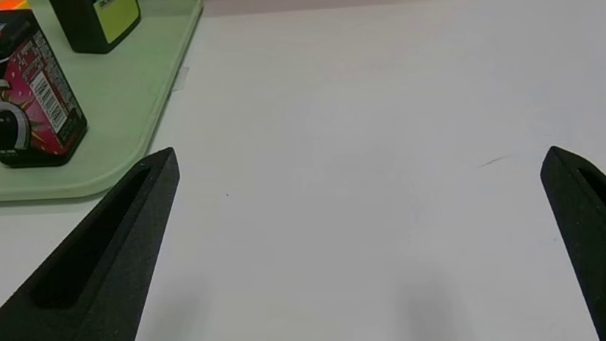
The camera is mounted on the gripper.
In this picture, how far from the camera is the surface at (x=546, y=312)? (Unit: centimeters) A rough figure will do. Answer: About 19 centimeters from the camera.
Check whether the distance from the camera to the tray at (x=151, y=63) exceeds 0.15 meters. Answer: Yes.
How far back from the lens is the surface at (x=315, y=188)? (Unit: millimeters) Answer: 253 millimeters from the camera.
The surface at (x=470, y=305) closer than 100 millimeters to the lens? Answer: No.
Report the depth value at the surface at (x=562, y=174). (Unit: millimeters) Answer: The depth is 115 millimeters.
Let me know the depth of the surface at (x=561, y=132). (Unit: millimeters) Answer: 275 millimeters, roughly.
